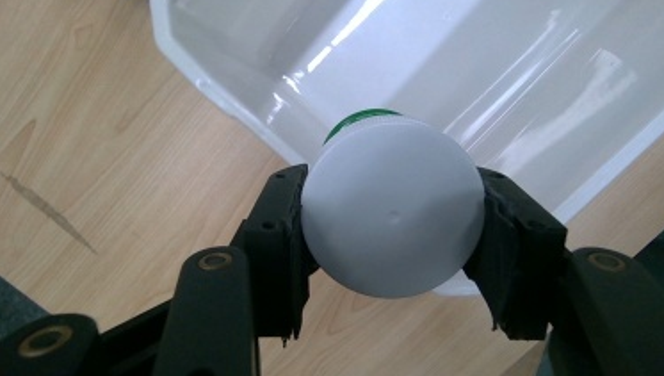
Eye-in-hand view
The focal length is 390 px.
Find the real distance, not the image one, between the surface at (259,227) and the surface at (636,205).
=> 30.5 centimeters or so.
Find the real distance, not the image one, between the surface at (552,77) and the surface at (264,66).
=> 19.7 centimeters or so.
Find the real distance, not the image one, between the surface at (116,100) and the surface at (650,29).
=> 37.2 centimeters or so.
What's the camera depth reading for the surface at (650,29)?
=> It's about 24.6 centimeters away.
